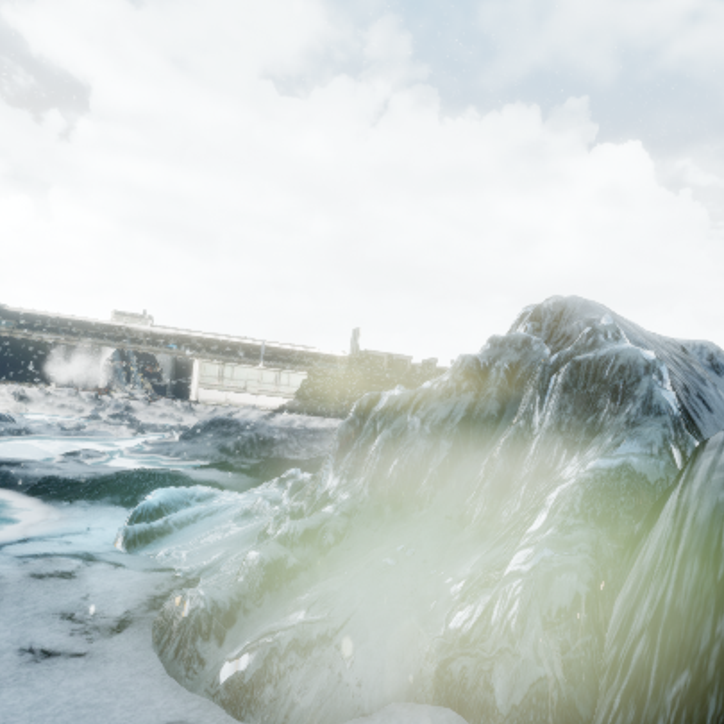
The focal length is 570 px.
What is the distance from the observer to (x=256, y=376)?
1533 inches

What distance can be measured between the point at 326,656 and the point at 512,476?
262 cm

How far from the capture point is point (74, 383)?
37.4m

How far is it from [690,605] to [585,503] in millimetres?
1265

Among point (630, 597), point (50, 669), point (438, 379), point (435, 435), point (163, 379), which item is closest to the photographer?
point (630, 597)

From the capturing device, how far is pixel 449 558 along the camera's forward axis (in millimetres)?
5671

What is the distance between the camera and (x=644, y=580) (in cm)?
376

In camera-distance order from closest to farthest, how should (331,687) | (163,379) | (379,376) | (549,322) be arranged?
(331,687) → (549,322) → (163,379) → (379,376)

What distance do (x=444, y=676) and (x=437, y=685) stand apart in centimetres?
10

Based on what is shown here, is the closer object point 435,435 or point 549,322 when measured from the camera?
point 435,435

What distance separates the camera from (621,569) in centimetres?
416

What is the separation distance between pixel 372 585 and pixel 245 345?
3678cm

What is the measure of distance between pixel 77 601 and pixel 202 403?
3182cm

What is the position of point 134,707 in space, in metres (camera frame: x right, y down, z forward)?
(-2.09, 3.23, 5.27)

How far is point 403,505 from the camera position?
672 cm

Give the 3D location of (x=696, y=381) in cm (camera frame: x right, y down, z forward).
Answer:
(530, 33, 852)

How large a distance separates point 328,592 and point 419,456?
2053 millimetres

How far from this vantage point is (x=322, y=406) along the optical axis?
3960cm

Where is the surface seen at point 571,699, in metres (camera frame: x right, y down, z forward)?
(1.53, 2.47, 3.81)

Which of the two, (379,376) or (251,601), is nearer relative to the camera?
(251,601)

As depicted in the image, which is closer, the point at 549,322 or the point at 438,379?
the point at 438,379

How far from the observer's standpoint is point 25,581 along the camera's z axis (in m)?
7.61

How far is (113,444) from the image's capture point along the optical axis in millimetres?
23545
